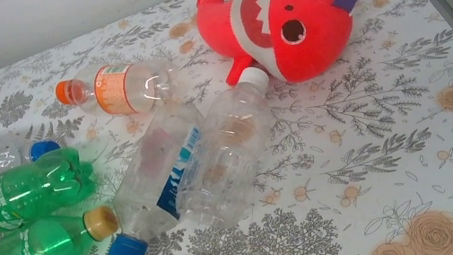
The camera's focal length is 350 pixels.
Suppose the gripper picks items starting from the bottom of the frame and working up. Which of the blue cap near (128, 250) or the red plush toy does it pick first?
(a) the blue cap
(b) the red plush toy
a
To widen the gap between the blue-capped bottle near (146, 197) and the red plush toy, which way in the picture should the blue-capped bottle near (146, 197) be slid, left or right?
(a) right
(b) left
b
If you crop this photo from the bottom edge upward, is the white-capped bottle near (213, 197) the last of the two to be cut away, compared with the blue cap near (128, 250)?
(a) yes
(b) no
a
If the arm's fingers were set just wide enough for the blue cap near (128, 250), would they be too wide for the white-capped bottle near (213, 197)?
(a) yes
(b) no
b
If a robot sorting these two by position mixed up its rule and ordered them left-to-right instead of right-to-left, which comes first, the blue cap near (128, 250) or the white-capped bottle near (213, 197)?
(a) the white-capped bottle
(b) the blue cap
b
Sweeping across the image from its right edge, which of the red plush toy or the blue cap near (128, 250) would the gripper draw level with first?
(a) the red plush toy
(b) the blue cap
a
